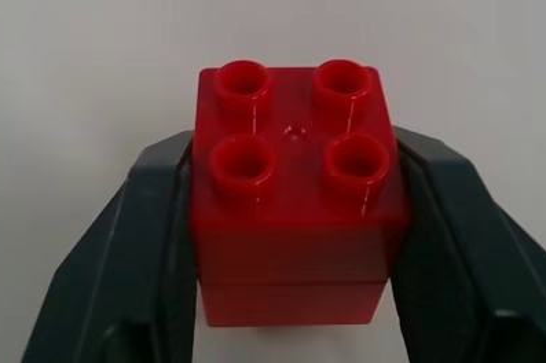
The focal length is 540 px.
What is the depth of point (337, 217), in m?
0.07
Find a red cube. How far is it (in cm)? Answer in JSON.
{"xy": [299, 191], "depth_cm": 7.5}
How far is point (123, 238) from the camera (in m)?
0.06
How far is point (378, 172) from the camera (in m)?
0.07
